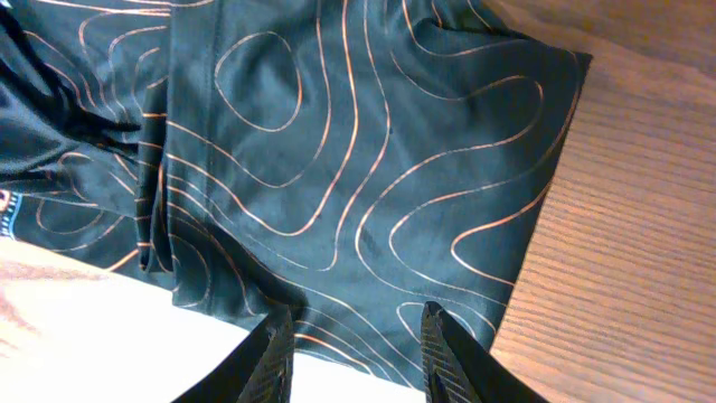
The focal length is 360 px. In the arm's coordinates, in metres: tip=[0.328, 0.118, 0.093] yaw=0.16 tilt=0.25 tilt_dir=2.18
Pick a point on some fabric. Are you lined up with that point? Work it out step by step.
Fabric: at (280, 151)
Going straight down, the gripper lands at: (374, 239)
Gap right in the image ≈ -0.046 m
Gap up in the image ≈ 0.041 m
Image right, in the arm's axes = (cos(yaw), sin(yaw)) = (cos(0.16), sin(0.16)) = (0.987, 0.159)
Image up, in the arm's axes = (-sin(yaw), cos(yaw)) = (-0.159, 0.987)
Move = gap right · image right + gap up · image up = -0.046 · (0.987, 0.159) + 0.041 · (-0.159, 0.987) = (-0.052, 0.033) m
Target = tip + move = (0.328, 0.118) + (-0.052, 0.033) = (0.276, 0.151) m
Distance to move = √((-0.052)² + 0.033²) = 0.062 m
Lined up (within 0.02 m)? 0.062 ≥ 0.02, so no
